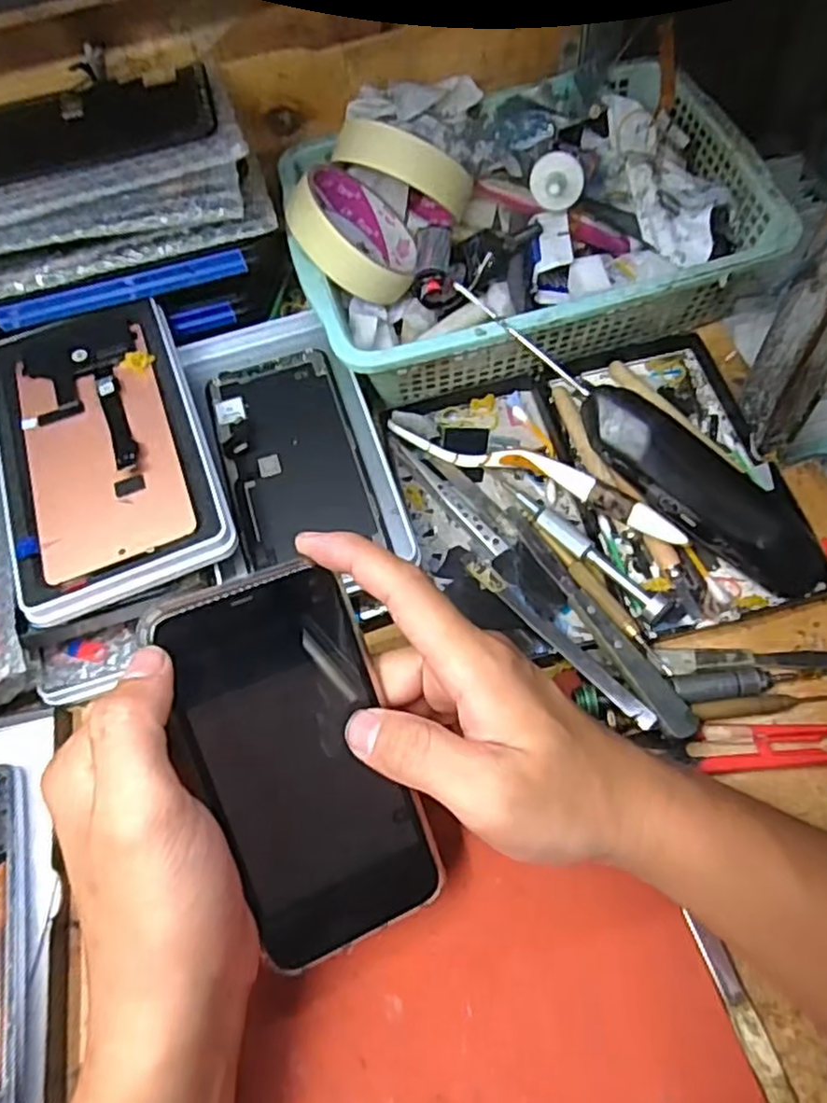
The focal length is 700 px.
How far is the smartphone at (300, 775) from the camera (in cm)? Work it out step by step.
Opposite edges: (225, 583), (353, 943)
Actual size across the line of sight: about 14.9 cm
Apparent size = sqrt((353 - 225)^2 + (943 - 583)^2) = 382 px
Distance from the camera = focal length * actual size / apparent size = 700 * 14.9 / 382 = 27.3 cm
